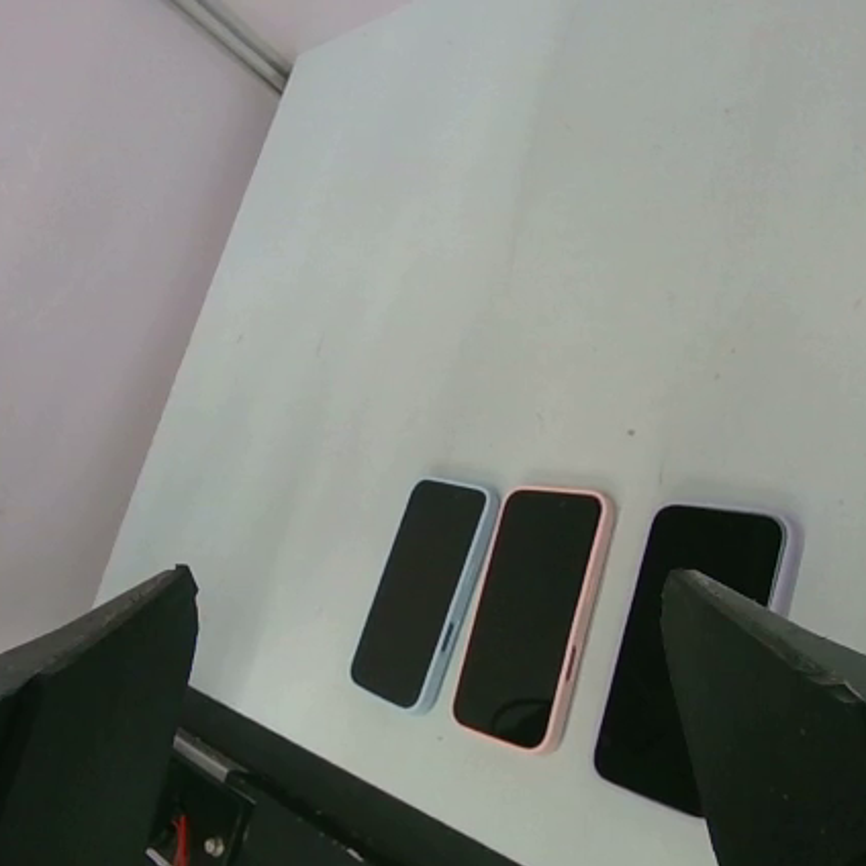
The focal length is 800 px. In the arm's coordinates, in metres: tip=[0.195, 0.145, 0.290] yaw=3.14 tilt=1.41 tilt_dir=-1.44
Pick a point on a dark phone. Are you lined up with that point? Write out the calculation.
Dark phone: pixel (734, 546)
Going straight down, the gripper lands at: (860, 760)
Offset right in the image: about -0.032 m
Offset up in the image: about 0.104 m
Image right, in the arm's axes = (cos(yaw), sin(yaw)) = (cos(3.14), sin(3.14)) = (-1.000, 0.002)
Image up, in the arm's axes = (-sin(yaw), cos(yaw)) = (-0.002, -1.000)
Move = offset right * image right + offset up * image up = -0.032 * (-1.000, 0.002) + 0.104 * (-0.002, -1.000) = (0.032, -0.104) m
Target = tip + move = (0.195, 0.145) + (0.032, -0.104) = (0.227, 0.041) m
Distance to move = sqrt(0.032^2 + (-0.104)^2) = 0.109 m
Lined up (within 0.02 m)? 0.109 >= 0.02, so no
